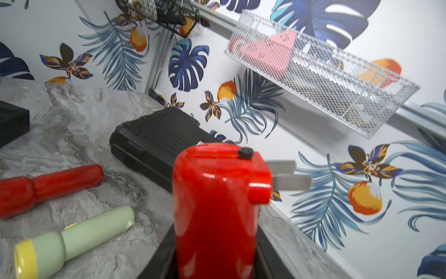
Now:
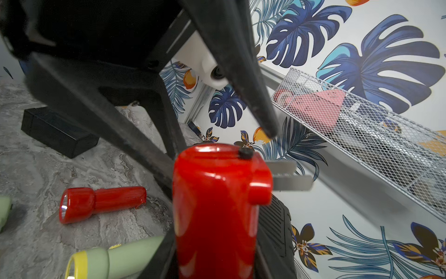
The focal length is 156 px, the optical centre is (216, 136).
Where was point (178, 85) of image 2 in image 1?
[125, 48]
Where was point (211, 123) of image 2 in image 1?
[173, 88]
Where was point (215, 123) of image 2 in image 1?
[178, 88]
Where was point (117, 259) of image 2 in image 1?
[74, 237]
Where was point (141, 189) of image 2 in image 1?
[96, 167]
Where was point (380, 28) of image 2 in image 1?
out of view
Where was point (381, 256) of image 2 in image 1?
[327, 177]
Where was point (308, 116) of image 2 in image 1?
[262, 63]
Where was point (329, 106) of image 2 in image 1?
[281, 50]
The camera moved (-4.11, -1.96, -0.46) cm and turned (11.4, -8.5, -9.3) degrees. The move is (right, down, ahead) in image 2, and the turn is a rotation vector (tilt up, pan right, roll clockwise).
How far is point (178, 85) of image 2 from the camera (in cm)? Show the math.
In image 1: (125, 48)
Lens distortion: small, but non-square pixels can throw off triangulation
Depth ≈ 73.1 cm
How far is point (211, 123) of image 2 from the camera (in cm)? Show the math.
In image 1: (173, 88)
Lens distortion: small
Without the rotation = (173, 88) rotated by (-11.4, 8.5, 9.3) degrees = (204, 117)
Disparity in x = 204 − 211 = -7 px, too small to triangulate
Depth ≈ 84.3 cm
